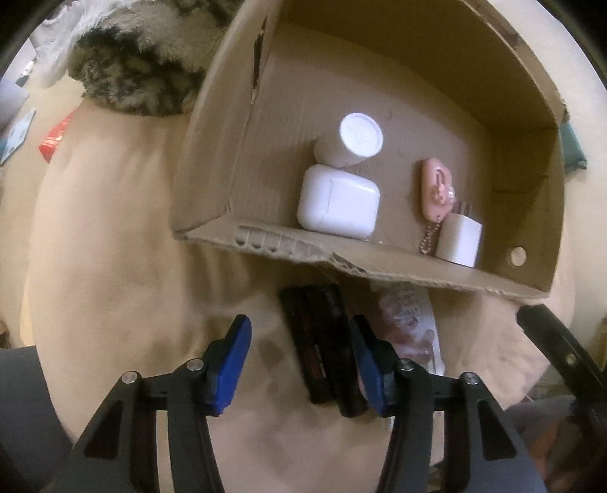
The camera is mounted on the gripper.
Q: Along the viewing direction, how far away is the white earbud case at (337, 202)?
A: About 139 millimeters
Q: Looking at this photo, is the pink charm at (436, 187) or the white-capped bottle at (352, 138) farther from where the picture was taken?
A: The pink charm
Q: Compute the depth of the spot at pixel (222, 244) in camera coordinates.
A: About 52 millimeters
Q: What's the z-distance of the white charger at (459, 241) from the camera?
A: About 165 millimeters
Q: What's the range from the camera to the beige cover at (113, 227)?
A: About 114 millimeters
